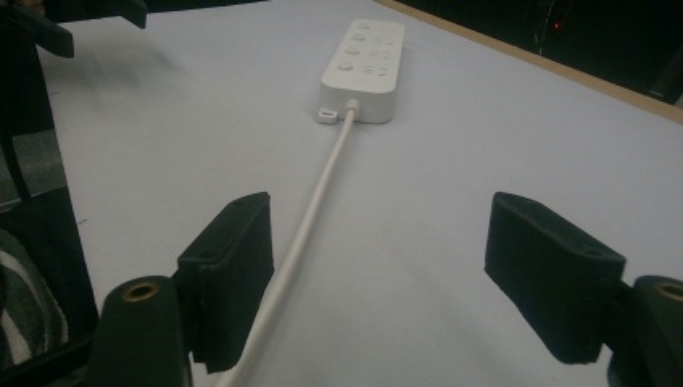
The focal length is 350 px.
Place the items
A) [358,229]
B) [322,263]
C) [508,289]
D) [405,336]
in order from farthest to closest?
[358,229] → [322,263] → [405,336] → [508,289]

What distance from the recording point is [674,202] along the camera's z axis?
254 millimetres

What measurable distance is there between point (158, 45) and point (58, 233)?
0.302 metres

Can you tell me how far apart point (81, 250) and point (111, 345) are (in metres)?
0.188

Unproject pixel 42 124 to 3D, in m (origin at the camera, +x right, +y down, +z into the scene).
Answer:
(-0.260, -0.061, 0.304)

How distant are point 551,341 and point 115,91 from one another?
39.2 centimetres

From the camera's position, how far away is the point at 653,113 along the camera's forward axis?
367 millimetres

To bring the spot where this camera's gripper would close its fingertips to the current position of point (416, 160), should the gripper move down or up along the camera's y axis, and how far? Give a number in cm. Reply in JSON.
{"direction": "up", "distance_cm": 3.5}

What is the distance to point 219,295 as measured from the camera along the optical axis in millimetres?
67

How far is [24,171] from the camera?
0.264 m

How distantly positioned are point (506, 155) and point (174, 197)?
0.257 metres

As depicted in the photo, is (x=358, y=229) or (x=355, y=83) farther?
(x=355, y=83)

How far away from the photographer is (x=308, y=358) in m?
0.160

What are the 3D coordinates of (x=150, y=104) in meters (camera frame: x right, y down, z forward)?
(-0.176, -0.084, 0.323)

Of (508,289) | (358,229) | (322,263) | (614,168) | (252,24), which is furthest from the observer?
(252,24)

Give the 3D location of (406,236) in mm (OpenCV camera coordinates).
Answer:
(42, 26, 219)

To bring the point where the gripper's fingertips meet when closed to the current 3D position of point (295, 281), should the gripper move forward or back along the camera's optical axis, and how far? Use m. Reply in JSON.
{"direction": "forward", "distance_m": 0.078}

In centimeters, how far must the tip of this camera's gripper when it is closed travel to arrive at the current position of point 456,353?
9.7

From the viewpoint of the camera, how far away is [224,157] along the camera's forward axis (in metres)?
0.269

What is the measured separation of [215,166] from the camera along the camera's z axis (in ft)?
0.853

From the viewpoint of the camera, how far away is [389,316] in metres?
0.178

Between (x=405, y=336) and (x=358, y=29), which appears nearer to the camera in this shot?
(x=405, y=336)

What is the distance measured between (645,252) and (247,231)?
25.4cm

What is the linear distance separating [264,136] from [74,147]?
145 millimetres

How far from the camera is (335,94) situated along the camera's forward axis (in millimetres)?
301

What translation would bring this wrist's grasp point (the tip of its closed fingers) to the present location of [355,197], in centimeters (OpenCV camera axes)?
(0.1, -0.6, 13.0)
